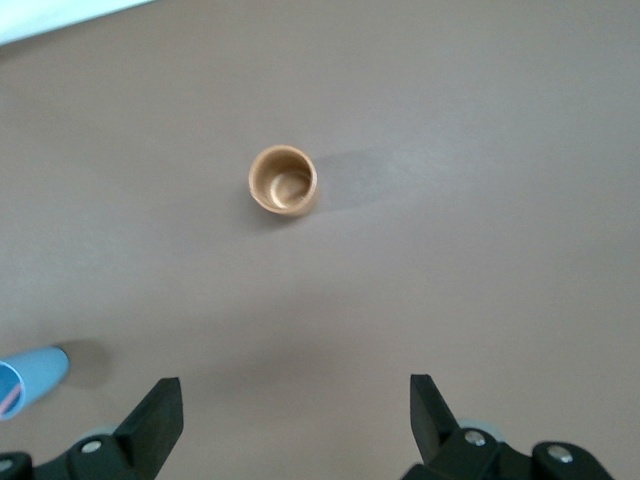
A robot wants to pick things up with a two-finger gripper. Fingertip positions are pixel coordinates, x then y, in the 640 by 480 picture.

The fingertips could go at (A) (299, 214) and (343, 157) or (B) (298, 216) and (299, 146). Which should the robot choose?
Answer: B

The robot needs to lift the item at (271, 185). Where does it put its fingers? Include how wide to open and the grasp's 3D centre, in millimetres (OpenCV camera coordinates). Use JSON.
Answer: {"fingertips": [[271, 216], [318, 162]], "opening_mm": 90, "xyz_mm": [-35, -66, 492]}

